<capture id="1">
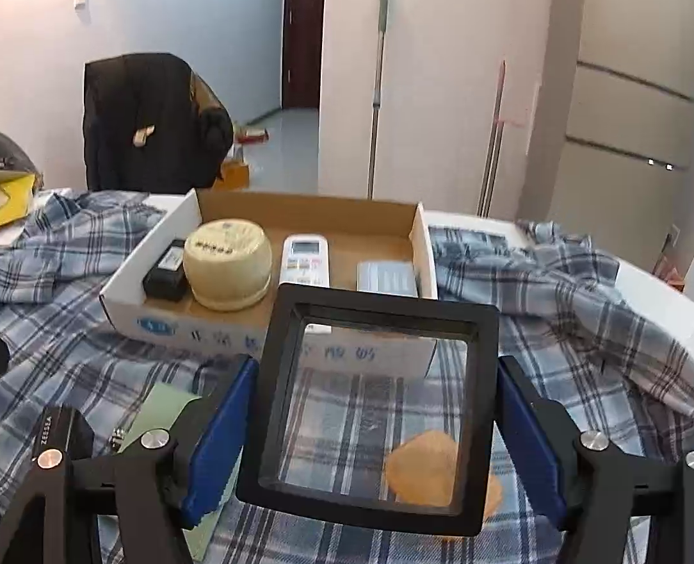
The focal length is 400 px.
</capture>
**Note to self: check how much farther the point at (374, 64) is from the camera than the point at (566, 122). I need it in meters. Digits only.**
0.44

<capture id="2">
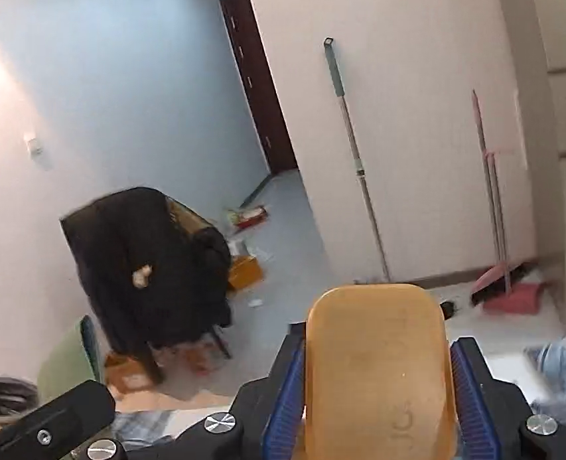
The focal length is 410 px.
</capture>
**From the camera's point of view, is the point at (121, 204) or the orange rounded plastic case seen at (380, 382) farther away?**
point at (121, 204)

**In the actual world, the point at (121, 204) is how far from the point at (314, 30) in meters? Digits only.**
0.98

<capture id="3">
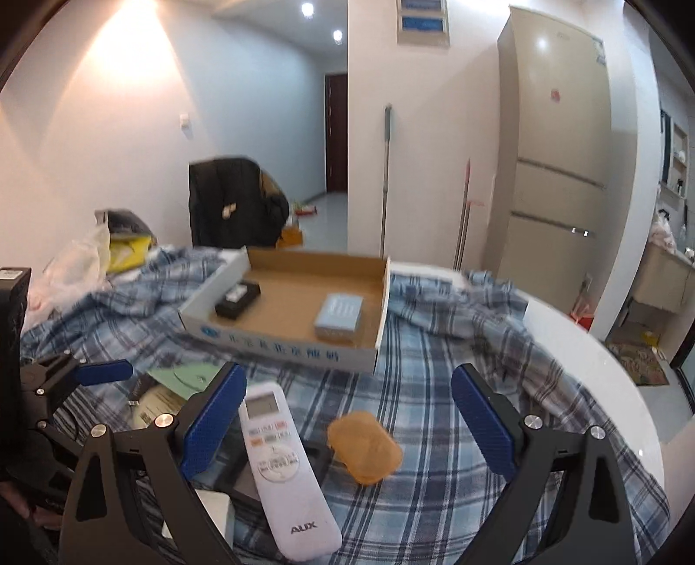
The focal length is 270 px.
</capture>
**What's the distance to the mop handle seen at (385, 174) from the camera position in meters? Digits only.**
1.53

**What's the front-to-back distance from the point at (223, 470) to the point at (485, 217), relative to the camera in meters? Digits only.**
1.28

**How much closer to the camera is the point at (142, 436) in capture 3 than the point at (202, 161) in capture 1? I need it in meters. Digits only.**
1.36

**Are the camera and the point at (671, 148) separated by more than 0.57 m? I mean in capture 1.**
yes

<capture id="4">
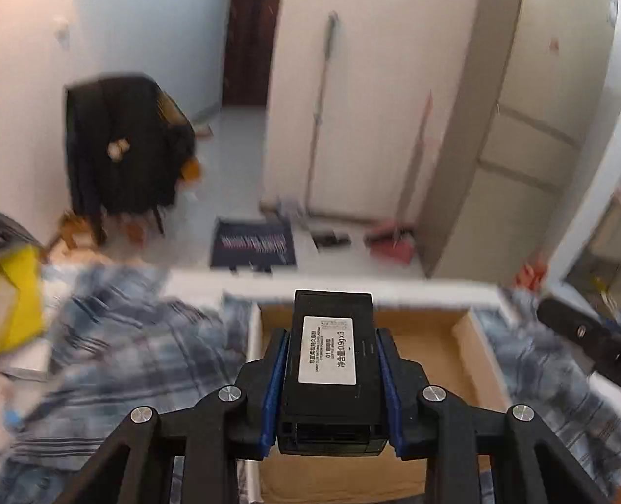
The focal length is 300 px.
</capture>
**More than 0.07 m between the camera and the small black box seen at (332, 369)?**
yes

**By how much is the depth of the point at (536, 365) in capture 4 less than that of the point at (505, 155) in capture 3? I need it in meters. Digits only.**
0.80

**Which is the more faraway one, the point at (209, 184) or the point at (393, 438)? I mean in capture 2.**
point at (209, 184)

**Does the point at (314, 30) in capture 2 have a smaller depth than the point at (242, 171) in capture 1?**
yes

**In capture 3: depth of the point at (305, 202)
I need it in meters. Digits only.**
3.76

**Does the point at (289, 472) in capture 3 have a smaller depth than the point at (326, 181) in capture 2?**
yes

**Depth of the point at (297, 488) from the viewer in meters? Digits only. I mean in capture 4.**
0.19

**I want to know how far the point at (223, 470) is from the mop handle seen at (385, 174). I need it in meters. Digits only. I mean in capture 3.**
1.65

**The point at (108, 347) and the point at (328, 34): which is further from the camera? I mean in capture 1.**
point at (328, 34)

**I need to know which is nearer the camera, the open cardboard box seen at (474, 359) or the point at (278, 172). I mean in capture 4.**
open cardboard box seen at (474, 359)

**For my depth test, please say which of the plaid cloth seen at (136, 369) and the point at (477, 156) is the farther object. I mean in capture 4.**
point at (477, 156)

